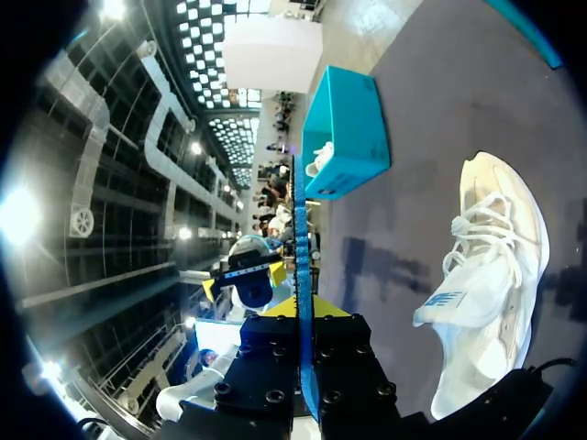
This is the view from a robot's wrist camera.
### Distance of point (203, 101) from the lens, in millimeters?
5624mm

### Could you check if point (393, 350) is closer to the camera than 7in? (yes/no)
no

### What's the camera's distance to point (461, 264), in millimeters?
122mm

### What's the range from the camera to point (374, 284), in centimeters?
43.7cm

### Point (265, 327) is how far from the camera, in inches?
3.0in

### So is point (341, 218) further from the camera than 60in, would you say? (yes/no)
no

